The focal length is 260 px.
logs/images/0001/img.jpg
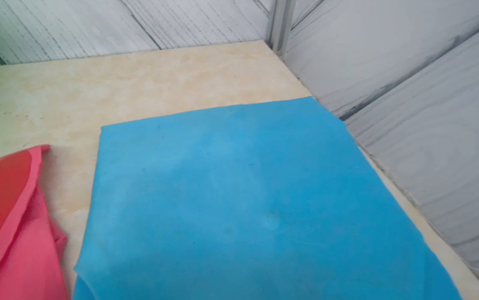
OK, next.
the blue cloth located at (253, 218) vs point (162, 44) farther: point (162, 44)
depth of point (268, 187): 20.9 centimetres
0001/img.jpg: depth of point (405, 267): 17.4 centimetres
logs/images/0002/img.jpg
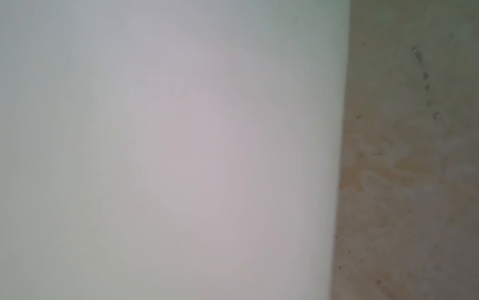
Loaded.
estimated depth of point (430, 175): 12.0 centimetres
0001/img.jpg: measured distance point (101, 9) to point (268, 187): 33.7 centimetres
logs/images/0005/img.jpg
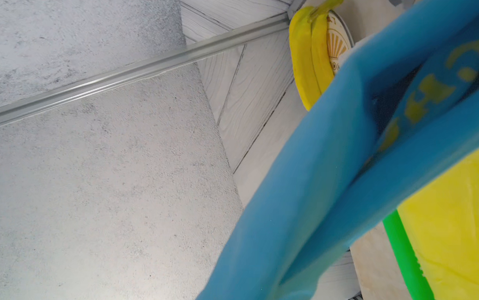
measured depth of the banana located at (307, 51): 47.4 centimetres
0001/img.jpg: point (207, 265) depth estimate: 16.1 centimetres
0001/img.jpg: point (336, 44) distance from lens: 36.3 centimetres
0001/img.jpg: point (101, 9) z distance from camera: 36.1 centimetres
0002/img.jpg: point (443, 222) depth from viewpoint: 11.5 centimetres
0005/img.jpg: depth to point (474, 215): 21.4 centimetres
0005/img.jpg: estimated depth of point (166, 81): 64.3 centimetres
